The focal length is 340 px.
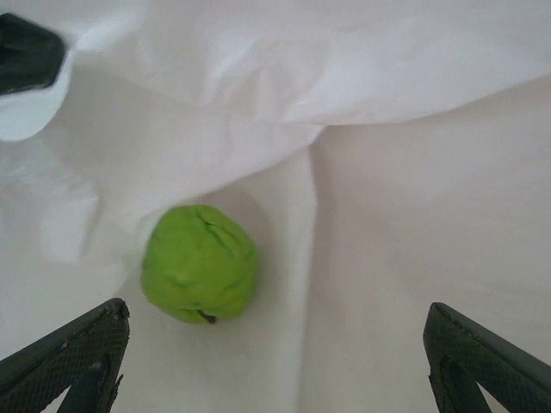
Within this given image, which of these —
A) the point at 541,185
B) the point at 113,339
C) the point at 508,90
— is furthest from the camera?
the point at 508,90

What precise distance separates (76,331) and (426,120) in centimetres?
24.9

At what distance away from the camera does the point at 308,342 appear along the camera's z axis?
7.96 inches

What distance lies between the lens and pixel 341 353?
0.639 ft

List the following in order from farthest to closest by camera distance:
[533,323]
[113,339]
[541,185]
[541,185], [533,323], [113,339]

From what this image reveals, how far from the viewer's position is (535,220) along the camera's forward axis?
0.196 metres

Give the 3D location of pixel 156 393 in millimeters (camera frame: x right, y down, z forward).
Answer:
(-76, 122, 217)

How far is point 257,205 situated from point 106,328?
0.595 ft

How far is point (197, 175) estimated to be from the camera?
284mm

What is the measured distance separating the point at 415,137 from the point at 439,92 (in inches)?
1.40

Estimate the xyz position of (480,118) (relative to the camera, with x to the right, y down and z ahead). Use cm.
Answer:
(14.4, -6.0, 23.4)

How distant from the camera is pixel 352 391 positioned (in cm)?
18.5

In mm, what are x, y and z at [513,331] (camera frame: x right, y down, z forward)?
(125, 66, 175)

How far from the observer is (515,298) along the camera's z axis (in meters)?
0.182

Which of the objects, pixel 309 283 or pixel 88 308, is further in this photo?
pixel 88 308

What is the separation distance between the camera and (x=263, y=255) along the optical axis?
0.237 metres

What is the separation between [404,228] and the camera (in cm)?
21.6

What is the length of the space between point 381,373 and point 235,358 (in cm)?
8.7

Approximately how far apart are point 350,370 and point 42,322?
0.244 meters

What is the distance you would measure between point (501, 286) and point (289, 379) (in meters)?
0.130

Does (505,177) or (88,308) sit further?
(88,308)

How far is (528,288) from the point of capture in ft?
0.597
